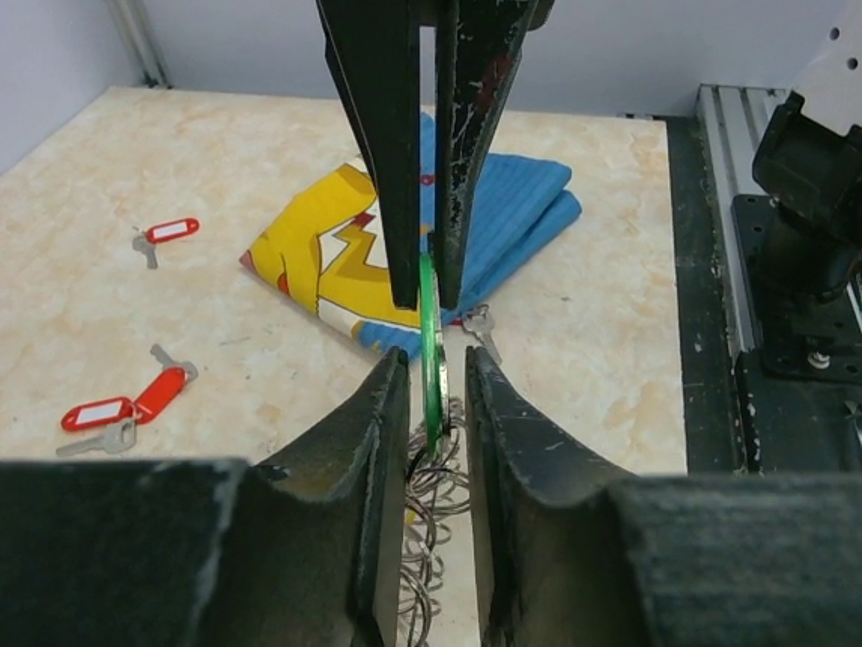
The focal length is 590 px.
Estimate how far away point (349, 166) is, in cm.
54.6
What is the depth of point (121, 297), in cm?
49.7
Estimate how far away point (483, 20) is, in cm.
10.3
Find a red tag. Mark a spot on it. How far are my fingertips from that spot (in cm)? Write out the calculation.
Where the fingertips would meet: at (438, 362), depth ~ 14.9 cm
Red tag: at (91, 414), depth ~ 41.0 cm
Forward = object depth - fingertip depth = 41.0 - 14.9 = 26.1 cm
Right of the fingertips ~ -24.3 cm
Down from the fingertips ~ 7.1 cm
Distance = sqrt(forward**2 + right**2 + down**2) = sqrt(26.1**2 + (-24.3)**2 + 7.1**2) = 36.4 cm
